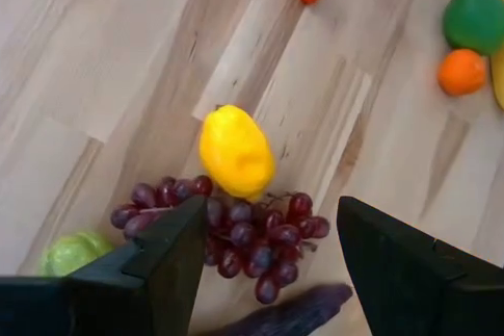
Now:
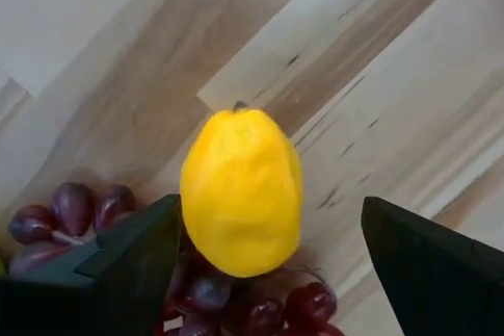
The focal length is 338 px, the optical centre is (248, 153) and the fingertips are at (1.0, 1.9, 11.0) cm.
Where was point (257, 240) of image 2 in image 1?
[254, 162]
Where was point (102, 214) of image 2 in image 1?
[165, 194]
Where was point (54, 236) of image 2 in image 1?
[141, 212]
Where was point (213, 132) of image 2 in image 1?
[212, 120]
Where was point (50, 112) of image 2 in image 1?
[115, 149]
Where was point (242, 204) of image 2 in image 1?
[240, 146]
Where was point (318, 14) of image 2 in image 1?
[239, 56]
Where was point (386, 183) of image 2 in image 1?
[311, 134]
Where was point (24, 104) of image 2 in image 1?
[100, 150]
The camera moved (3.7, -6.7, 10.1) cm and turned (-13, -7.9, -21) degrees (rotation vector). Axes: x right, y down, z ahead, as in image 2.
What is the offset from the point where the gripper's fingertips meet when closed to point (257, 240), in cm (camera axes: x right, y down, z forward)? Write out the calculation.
Same point in image 1: (254, 162)
Lens distortion: small
Corrected for the turn = (254, 162) rotated by (13, 7.9, 21) degrees = (311, 96)
Shift in y = 96 - 240 = -144 px
Pixels from centre = 96 - 153 = -57 px
Depth = (focal length * move down - pixels from centre * move ahead) / shift = (338 * (-6.7) - (-57) * 10.1) / (-144) = (-2264.6 - (-575.7)) / (-144) = -1688.9 / (-144) = 11.7 cm
Right of the camera = (x - centre x) * depth / focal length = (257 - 248) * 11.7 / 338 = 0.3 cm
Down from the camera = (y - centre y) * depth / focal length = (240 - 153) * 11.7 / 338 = 3.0 cm
From the fingertips = (right, down, depth) - fingertips = (0.3, 3.0, 11.7) - (1.0, 1.9, 11.0) = (-0.7, 1.1, 0.7) cm
Would closing now pinch that exact spot? maybe
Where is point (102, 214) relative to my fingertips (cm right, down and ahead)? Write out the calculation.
Same point in image 1: (165, 194)
Lens distortion: small
Corrected for the turn = (165, 194) rotated by (13, 7.9, 21) degrees = (217, 95)
Shift in y = 95 - 214 = -119 px
Pixels from centre = 95 - 153 = -58 px
Depth = (focal length * move down - pixels from centre * move ahead) / shift = (338 * (-6.7) - (-58) * 10.1) / (-119) = (-2264.6 - (-585.8)) / (-119) = -1678.8 / (-119) = 14.1 cm
Right of the camera = (x - centre x) * depth / focal length = (102 - 248) * 14.1 / 338 = -6.1 cm
Down from the camera = (y - centre y) * depth / focal length = (214 - 153) * 14.1 / 338 = 2.5 cm
From the fingertips = (right, down, depth) - fingertips = (-6.1, 2.5, 14.1) - (1.0, 1.9, 11.0) = (-7.1, 0.6, 3.1) cm
Would closing now pinch that exact spot? no
